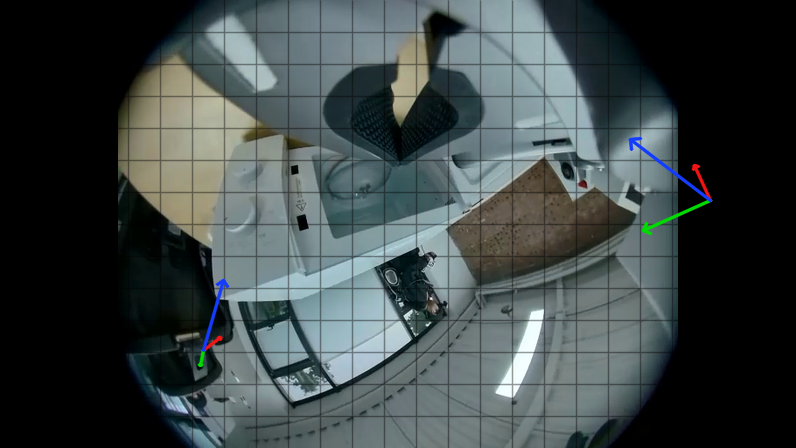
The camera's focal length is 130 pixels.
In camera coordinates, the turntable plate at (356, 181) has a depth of 0.33 m.
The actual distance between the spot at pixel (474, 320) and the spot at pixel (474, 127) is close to 3.37 m.
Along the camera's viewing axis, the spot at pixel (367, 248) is 0.16 m out.
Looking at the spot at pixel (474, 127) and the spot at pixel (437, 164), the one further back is the spot at pixel (437, 164).
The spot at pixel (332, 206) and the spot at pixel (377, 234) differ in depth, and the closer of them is the spot at pixel (377, 234).
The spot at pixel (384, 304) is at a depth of 2.15 m.
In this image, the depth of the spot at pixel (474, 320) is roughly 2.24 m.
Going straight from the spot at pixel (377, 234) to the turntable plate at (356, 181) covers 0.22 m.
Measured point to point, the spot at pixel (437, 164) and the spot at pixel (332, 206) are 0.31 m apart.
